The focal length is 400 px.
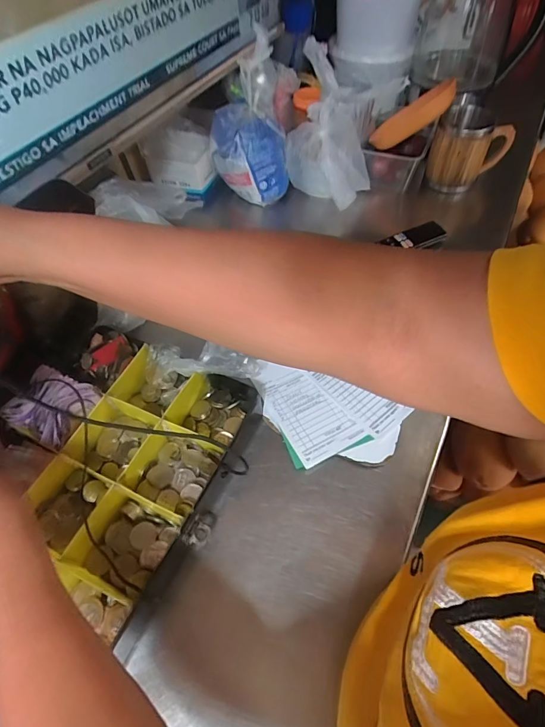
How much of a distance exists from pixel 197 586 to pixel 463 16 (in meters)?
1.119

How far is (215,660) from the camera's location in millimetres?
337

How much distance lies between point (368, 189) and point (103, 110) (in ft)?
1.363

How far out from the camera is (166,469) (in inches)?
16.35

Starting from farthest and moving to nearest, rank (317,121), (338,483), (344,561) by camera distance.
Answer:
1. (317,121)
2. (338,483)
3. (344,561)

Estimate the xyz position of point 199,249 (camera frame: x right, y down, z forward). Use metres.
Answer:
(-0.041, -0.063, 0.220)

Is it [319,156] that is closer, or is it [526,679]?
[526,679]

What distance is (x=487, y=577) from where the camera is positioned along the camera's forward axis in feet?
0.650

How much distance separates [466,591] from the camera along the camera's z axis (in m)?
0.203

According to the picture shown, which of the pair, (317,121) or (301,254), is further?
(317,121)

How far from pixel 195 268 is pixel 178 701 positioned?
1.133ft

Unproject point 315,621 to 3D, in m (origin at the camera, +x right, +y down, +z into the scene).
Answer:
(0.038, 0.228, 0.349)

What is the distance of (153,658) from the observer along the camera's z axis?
1.110 feet

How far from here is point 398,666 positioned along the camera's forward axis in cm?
21.1

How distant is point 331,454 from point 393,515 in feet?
0.277

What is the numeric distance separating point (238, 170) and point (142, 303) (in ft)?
1.631

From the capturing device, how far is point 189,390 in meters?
0.457

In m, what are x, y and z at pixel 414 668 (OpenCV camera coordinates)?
(0.072, 0.155, 0.200)

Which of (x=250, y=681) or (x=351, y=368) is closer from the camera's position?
(x=351, y=368)

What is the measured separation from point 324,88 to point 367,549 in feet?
2.281

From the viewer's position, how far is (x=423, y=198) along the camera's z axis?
67.9cm

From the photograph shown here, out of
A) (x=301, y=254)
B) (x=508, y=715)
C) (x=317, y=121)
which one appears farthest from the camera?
(x=317, y=121)

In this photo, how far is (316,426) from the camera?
0.442 m
